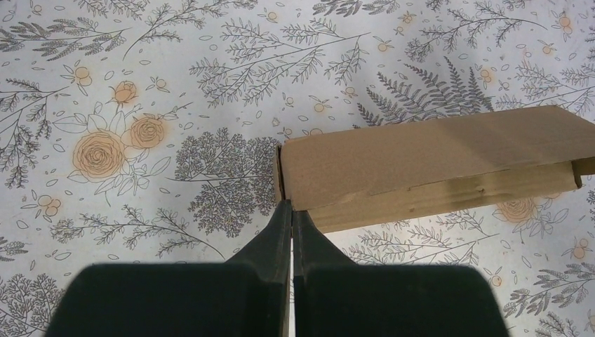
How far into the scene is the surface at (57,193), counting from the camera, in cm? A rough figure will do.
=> approx. 23 cm
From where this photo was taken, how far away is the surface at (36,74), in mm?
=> approx. 244 mm
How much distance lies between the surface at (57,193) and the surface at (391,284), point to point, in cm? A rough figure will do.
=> approx. 28 cm
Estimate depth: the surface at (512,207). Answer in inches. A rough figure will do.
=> approx. 11 in
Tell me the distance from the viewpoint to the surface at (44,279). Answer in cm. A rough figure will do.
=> approx. 22 cm
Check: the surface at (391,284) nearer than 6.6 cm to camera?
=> yes
